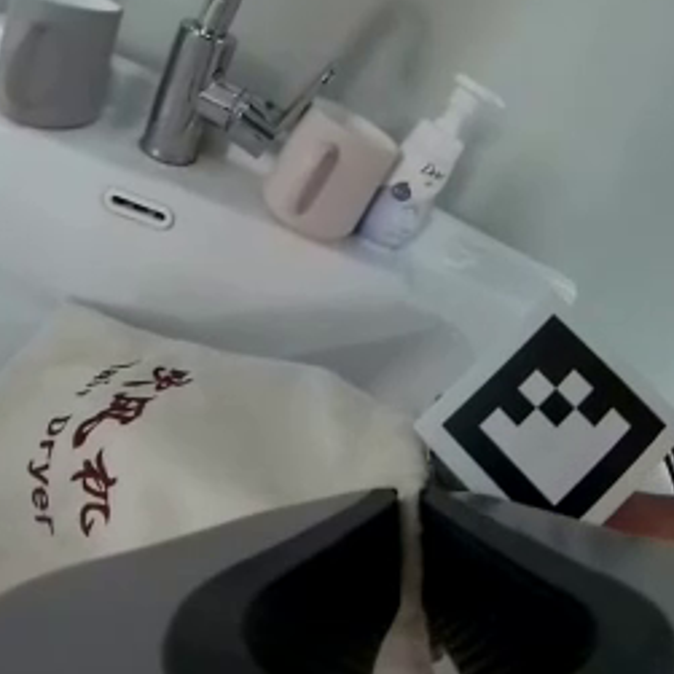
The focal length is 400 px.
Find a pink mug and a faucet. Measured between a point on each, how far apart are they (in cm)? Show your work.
Pink mug: at (334, 175), depth ≈ 28.7 cm
Faucet: at (186, 95), depth ≈ 26.1 cm
Offset in the image plane ≈ 12.5 cm
Depth offset = 28.7 − 26.1 = 2.6 cm
Distance = √(offset in the image plane² + depth offset²) = √(12.5² + 2.6²) = 12.8 cm
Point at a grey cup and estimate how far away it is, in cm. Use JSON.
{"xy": [55, 55], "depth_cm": 19.5}
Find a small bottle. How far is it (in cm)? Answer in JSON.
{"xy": [439, 154], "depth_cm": 33.0}
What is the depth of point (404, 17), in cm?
42.1
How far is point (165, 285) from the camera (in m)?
0.297
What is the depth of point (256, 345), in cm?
34.2
